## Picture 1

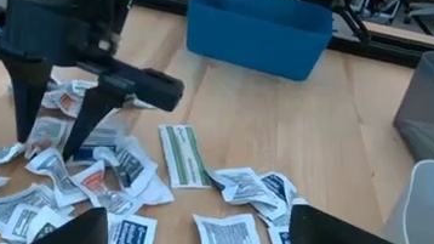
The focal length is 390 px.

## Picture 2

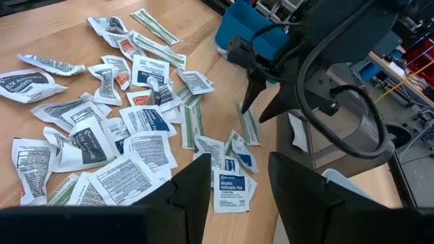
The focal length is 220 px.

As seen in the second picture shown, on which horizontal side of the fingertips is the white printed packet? left
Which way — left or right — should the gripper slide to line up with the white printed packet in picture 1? left
